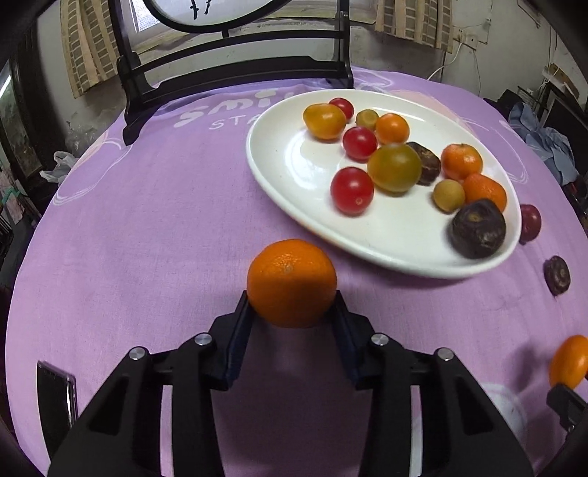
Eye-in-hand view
**Reading the scene left to right like a line of text, which comes first, the wrinkled dark purple fruit at pixel (478, 227) or the smooth orange fruit at pixel (293, 277)?**
The smooth orange fruit.

**Where should a text box go to avoid covering the white plate at pixel (401, 234), right or left?**
Left.

**Making a two-panel strip of the smooth orange fruit at pixel (293, 277) and the wrinkled dark purple fruit at pixel (478, 227) arranged as they are in the photo, which panel goes on the left, the smooth orange fruit at pixel (293, 277) or the wrinkled dark purple fruit at pixel (478, 227)?**
The smooth orange fruit.

